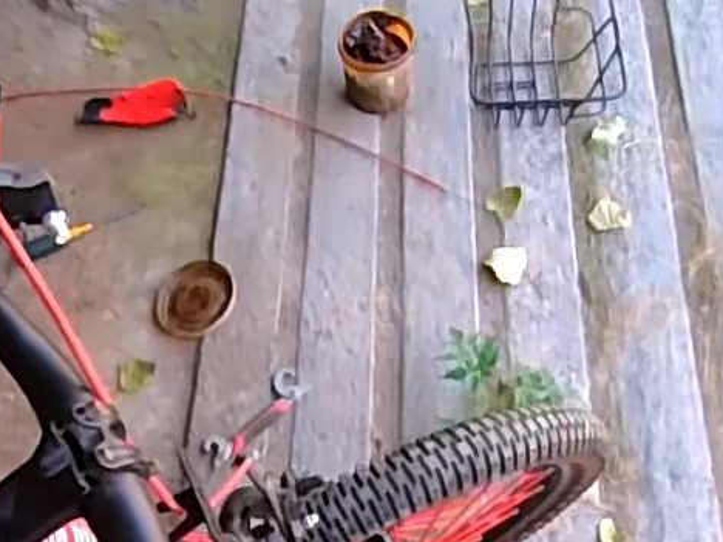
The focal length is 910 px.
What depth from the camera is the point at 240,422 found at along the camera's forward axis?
127.1 centimetres

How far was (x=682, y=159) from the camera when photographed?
1468 mm

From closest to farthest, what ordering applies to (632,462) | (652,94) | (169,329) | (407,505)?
(407,505) → (632,462) → (169,329) → (652,94)

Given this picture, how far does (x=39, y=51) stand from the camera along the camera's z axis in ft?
5.272

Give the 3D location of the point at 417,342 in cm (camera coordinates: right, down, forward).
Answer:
(8.2, 10.4, 133.3)

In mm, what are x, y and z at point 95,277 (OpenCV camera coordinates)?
(-424, 10, 1437)

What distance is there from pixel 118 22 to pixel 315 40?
14.38 inches

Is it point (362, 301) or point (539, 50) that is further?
point (539, 50)

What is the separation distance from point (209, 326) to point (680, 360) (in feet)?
2.229

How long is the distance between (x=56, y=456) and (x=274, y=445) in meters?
0.857

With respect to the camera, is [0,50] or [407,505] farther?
[0,50]

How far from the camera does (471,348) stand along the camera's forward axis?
1.226 metres

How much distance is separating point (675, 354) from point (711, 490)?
0.202 metres

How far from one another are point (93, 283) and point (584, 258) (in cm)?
76.7

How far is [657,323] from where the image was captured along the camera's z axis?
1.336 m

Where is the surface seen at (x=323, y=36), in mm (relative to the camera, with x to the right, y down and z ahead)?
(-66, -407, 1584)

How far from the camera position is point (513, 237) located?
1408mm

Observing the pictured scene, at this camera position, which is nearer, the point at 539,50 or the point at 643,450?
the point at 643,450

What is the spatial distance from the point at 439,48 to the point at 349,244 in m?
0.406

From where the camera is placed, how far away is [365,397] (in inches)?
51.05

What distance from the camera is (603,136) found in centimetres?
148.7

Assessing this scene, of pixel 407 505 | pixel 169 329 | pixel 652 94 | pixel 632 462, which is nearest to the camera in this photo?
pixel 407 505

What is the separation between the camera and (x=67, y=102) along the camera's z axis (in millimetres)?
1578
